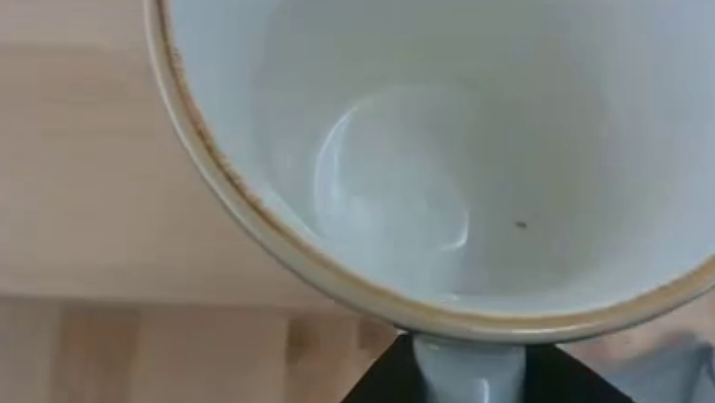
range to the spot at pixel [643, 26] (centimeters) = 10.8
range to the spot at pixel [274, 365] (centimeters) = 35.9
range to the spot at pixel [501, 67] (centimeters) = 12.8
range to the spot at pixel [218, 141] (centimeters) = 7.9
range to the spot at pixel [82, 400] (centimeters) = 34.8
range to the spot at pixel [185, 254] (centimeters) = 23.1
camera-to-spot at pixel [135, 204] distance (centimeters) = 23.8
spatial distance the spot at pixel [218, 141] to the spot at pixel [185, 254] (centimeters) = 16.1
